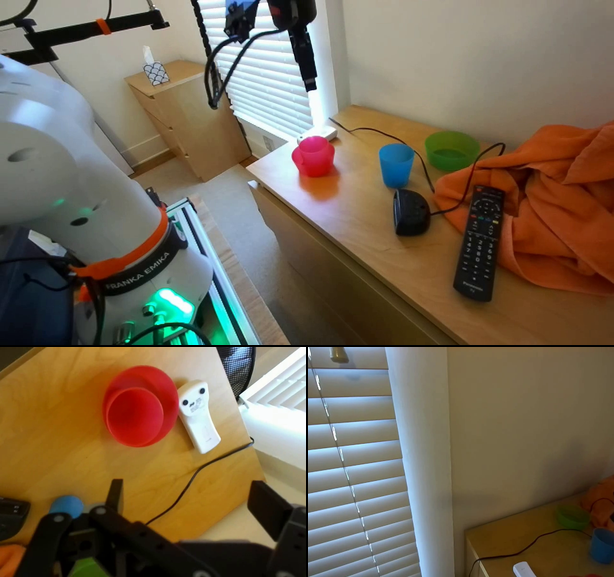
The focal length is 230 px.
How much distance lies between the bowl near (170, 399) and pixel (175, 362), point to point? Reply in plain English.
My estimate is 0.076 m.

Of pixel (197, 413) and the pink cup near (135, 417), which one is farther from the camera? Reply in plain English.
Pixel (197, 413), it's more distant.

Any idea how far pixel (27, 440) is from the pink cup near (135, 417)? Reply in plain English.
Best guess: 0.171 m.

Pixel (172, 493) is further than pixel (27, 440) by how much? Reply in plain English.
0.135 m behind.

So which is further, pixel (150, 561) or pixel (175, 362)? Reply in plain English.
It's pixel (175, 362).

